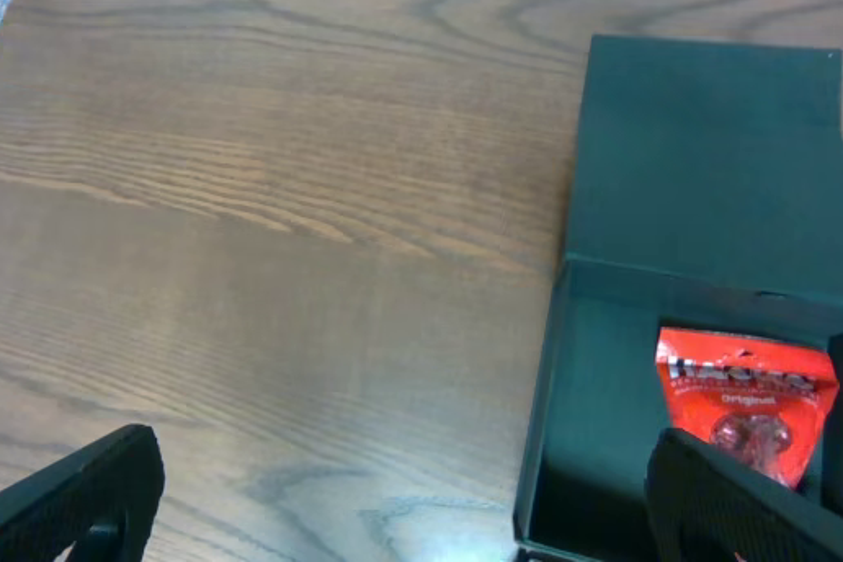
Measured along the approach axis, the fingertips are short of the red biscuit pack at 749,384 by 214 mm.
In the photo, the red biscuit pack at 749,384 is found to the right of the gripper.
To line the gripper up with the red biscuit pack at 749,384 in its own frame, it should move 237 mm right and 154 mm down.
